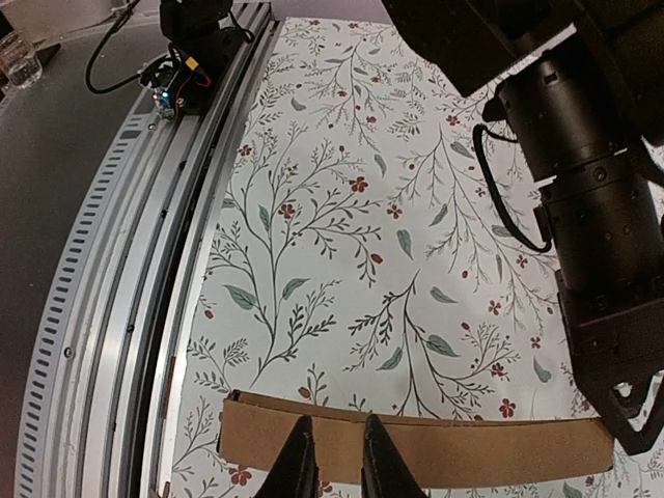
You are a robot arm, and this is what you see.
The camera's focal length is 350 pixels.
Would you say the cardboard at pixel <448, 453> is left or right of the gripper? right
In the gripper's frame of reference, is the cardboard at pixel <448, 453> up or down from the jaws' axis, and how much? Down by 1.6 in
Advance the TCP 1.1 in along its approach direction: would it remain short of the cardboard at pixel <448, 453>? No
